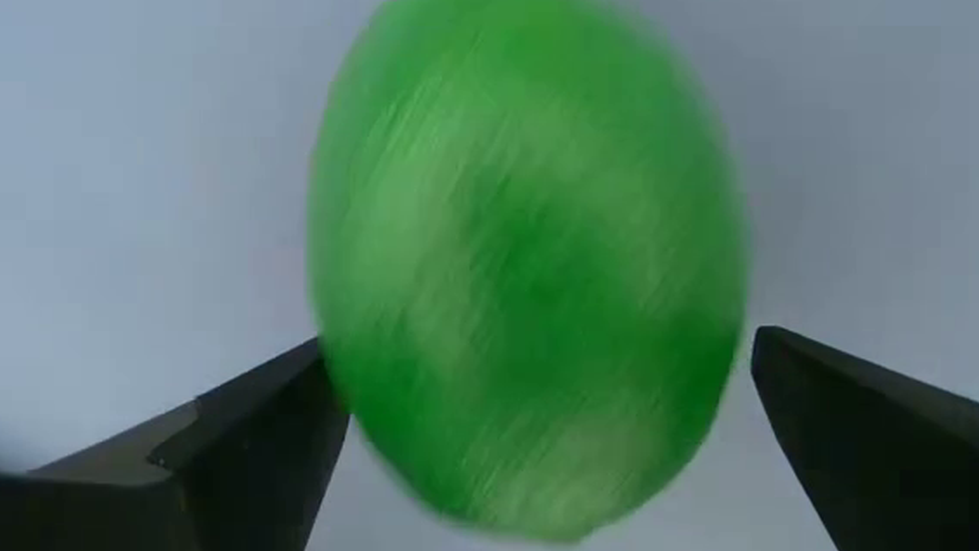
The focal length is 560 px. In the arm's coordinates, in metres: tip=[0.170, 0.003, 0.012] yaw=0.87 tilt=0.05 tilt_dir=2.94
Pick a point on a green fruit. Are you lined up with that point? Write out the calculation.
Green fruit: pixel (529, 262)
Spot straight below the gripper: (553, 358)
Error right in the picture ≈ -0.005 m
Error up in the picture ≈ 0.028 m
Picture right, in the arm's axes = (cos(yaw), sin(yaw)) = (cos(0.87), sin(0.87)) = (0.645, 0.764)
Picture up, in the arm's axes = (-sin(yaw), cos(yaw)) = (-0.764, 0.645)
Move = error right × picture right + error up × picture up = -0.005 × (0.645, 0.764) + 0.028 × (-0.764, 0.645) = (-0.025, 0.014) m
Goal = tip + move = (0.170, 0.003) + (-0.025, 0.014) = (0.145, 0.017) m
Length of the move = √((-0.025)² + 0.014²) = 0.029 m
Lined up (within 0.02 m)? 0.029 ≥ 0.02, so no
